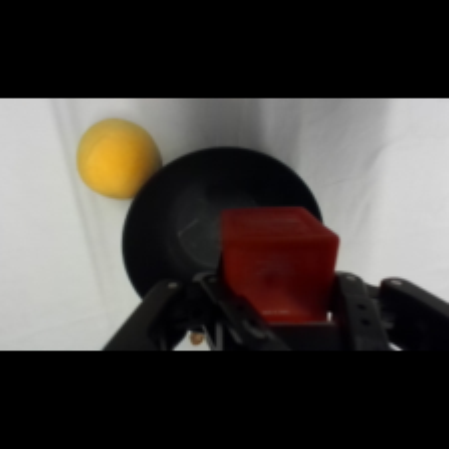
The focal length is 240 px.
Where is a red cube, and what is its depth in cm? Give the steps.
Position in the image: (275, 263)
Endpoints: (223, 265), (333, 265)
Size in the image = 333 - 223 = 110 px
True size: about 5.3 cm
Distance from the camera = focal length * true size / size in the image = 240 * 5.3 / 110 = 11.6 cm
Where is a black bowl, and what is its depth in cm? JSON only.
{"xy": [181, 215], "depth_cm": 25.4}
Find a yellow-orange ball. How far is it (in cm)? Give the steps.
Position in the image: (119, 157)
Endpoints: (87, 185), (142, 130)
Size in the image = sqrt((142 - 87)^2 + (185 - 130)^2) = 78 px
True size: about 6.3 cm
Distance from the camera = focal length * true size / size in the image = 240 * 6.3 / 78 = 19.4 cm
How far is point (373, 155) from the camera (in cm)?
25.1
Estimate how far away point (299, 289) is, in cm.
12.1
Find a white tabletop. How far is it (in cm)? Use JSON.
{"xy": [381, 171], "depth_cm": 25.6}
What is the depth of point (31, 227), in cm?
25.4
